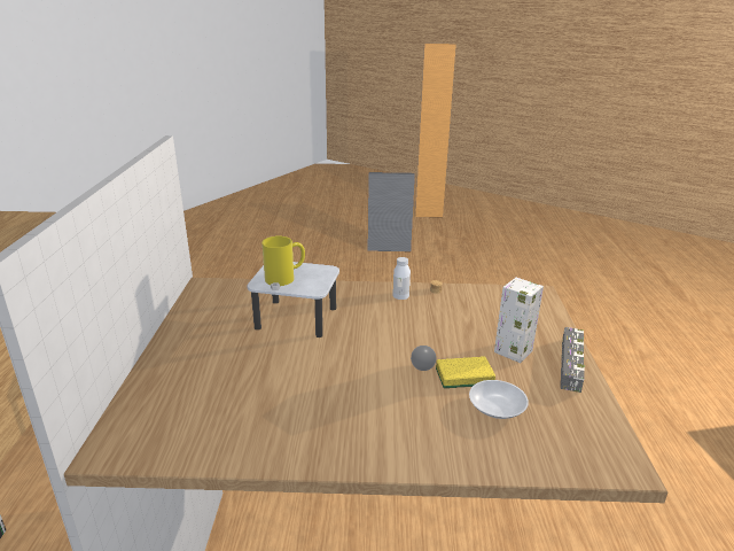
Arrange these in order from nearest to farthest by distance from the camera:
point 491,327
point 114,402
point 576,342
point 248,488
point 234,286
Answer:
point 248,488 → point 114,402 → point 576,342 → point 491,327 → point 234,286

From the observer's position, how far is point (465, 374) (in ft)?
4.08

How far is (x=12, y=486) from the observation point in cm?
211.7

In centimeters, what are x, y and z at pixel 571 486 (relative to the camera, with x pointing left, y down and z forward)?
(-35.5, 36.5, 100.3)

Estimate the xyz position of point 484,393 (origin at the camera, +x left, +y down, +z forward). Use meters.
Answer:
(-0.247, 0.247, 1.215)

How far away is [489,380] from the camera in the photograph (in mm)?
1226

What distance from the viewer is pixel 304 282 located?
141.0 cm

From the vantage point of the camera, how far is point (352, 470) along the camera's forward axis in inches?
40.56

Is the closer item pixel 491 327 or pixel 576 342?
pixel 576 342

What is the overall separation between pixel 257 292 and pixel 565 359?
72.2cm

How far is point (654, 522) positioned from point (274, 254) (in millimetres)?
1651

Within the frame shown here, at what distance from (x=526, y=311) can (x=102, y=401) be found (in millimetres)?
902

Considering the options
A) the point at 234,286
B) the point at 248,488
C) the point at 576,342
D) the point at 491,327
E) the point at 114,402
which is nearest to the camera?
the point at 248,488

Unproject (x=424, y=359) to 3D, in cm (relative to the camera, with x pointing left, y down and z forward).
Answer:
(-12.7, 18.4, 126.2)

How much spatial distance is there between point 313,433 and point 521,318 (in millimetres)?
519

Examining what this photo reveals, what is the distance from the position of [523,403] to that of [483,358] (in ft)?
0.51

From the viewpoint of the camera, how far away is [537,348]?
1381 millimetres

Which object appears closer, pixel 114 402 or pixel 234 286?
pixel 114 402

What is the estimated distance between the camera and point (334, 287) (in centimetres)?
149.9

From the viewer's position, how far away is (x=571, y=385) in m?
1.23

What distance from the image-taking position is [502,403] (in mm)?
1192

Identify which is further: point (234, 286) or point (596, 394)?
point (234, 286)

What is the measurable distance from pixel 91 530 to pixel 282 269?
66.0cm
